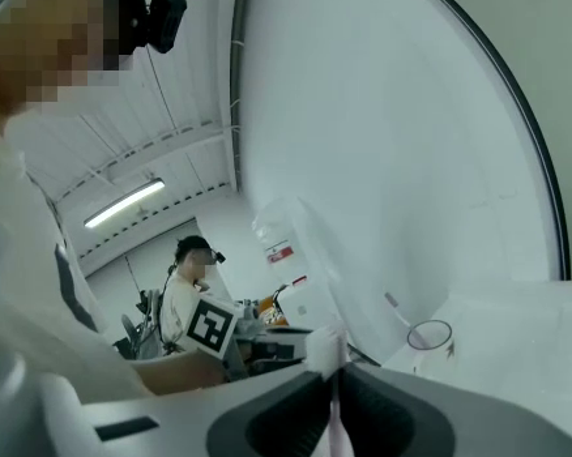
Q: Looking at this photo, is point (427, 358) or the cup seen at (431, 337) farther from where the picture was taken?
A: The cup seen at (431, 337).
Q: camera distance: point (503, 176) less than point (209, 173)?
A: Yes.
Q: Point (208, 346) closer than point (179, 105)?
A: Yes.
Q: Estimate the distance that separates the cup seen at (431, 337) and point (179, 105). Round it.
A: 263 centimeters.
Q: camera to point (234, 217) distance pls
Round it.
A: 398 centimeters.
